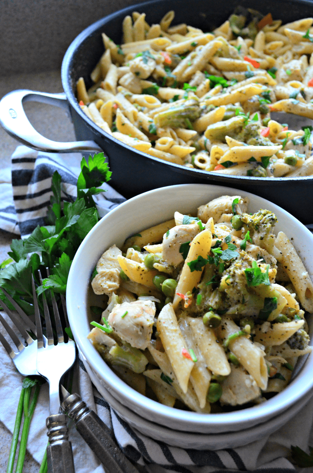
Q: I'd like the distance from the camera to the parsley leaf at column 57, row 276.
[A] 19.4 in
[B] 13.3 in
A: B
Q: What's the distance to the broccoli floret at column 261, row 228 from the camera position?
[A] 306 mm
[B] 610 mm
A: A
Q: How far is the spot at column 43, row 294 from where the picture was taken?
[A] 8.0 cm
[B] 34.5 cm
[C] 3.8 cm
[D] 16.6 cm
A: B
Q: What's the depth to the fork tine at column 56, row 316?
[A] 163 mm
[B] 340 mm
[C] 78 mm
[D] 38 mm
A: B
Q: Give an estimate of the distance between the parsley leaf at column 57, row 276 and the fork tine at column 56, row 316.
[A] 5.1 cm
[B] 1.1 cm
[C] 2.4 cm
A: C
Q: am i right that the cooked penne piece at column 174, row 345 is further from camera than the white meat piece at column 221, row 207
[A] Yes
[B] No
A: B
